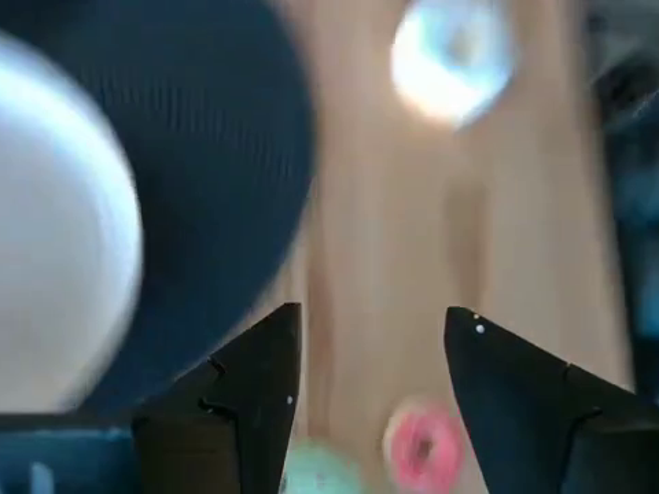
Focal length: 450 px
If tape were laid horizontally from the left edge of the picture, which would it reach using less tape, the tiny green donut at (319, 472) or the tiny pink donut at (423, 448)?
the tiny green donut
To stack the tiny pink donut at (423, 448) on top of the tiny green donut at (319, 472), which way across the picture must the tiny pink donut at (423, 448) be moved, left or right?
left
